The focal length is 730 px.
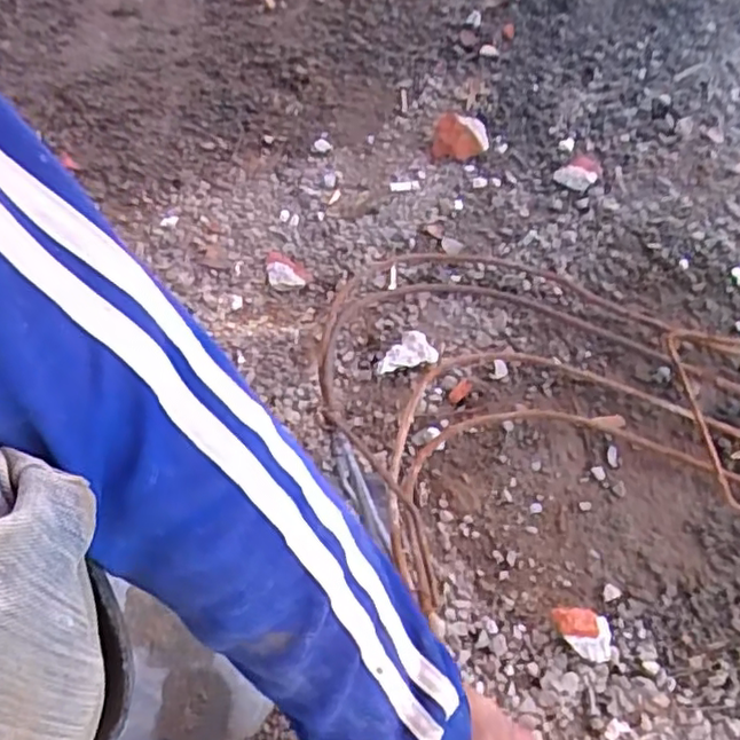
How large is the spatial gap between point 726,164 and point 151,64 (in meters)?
0.645

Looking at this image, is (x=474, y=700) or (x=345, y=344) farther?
(x=345, y=344)

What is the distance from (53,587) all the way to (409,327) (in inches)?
19.78

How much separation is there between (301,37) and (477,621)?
28.73 inches

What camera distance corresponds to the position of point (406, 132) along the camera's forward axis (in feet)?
2.629

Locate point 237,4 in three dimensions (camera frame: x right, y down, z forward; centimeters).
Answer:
(-16.7, -46.3, 91.8)

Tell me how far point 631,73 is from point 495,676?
2.281 feet

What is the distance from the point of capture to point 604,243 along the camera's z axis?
69.1 centimetres

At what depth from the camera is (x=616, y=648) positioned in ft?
1.596

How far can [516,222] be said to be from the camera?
718 millimetres

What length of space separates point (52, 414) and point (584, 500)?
0.435m

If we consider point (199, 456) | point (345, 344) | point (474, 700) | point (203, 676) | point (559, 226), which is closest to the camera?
point (199, 456)

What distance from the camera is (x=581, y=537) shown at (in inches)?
20.90

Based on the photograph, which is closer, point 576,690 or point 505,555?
point 576,690

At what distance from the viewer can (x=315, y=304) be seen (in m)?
0.660

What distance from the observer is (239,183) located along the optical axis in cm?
75.5

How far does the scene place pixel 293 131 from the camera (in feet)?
2.612

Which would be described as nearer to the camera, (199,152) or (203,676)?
(203,676)

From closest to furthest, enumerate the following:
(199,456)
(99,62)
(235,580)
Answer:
(199,456), (235,580), (99,62)

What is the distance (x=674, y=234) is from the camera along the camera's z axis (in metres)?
0.686

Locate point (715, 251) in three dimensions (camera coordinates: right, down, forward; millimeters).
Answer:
(320, -110, 672)

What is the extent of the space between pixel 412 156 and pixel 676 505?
44.4cm

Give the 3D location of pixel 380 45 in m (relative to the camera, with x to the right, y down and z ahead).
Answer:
(0.013, -0.398, 0.889)
